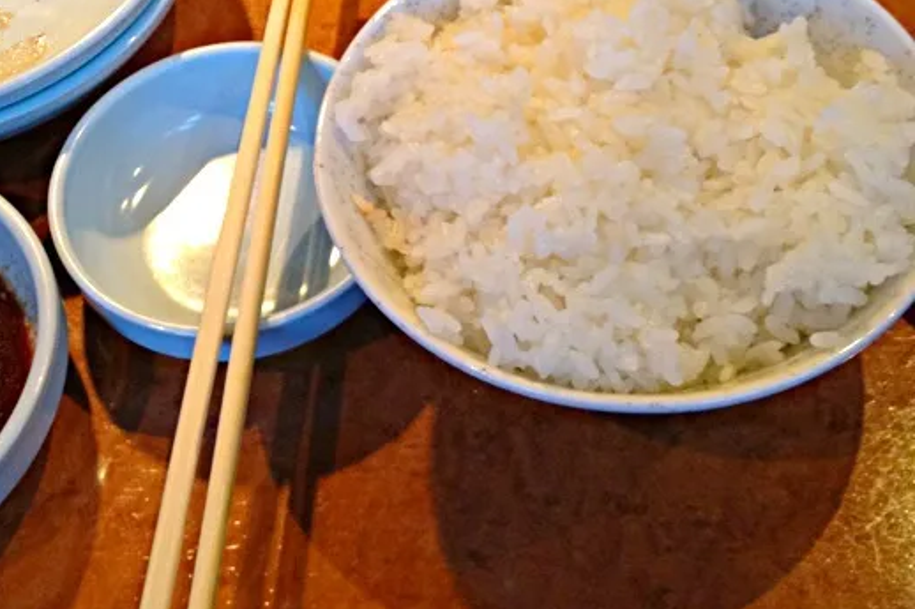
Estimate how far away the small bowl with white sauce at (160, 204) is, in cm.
40.1
